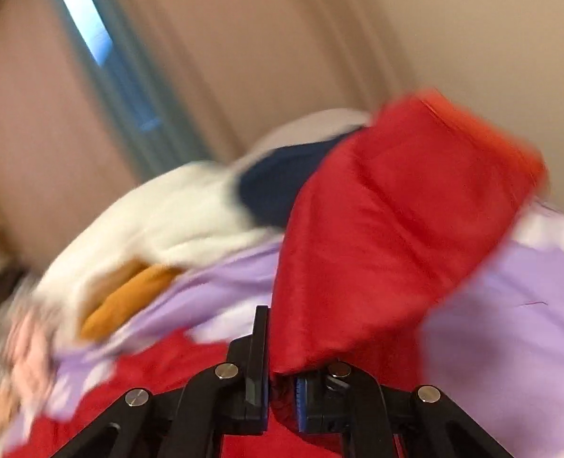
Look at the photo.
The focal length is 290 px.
Camera distance of the point at (131, 119) in cm? Format: JSON
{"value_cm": 102.1}
Not the pixel distance, the real one: how far is the point at (503, 78) from the point at (131, 119) in cm? Format: JSON
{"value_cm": 131.0}
Between the point at (308, 453) and the point at (120, 184), how much farther out is the latter in cm? Format: JSON
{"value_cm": 94.5}
